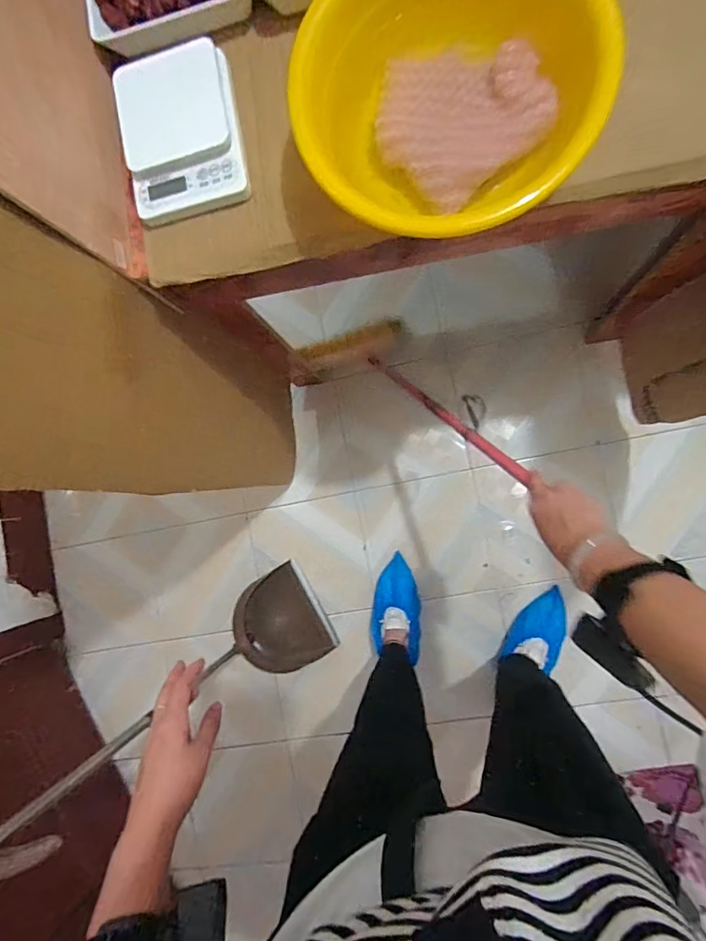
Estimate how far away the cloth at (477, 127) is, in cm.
48.4
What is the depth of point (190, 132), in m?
0.529
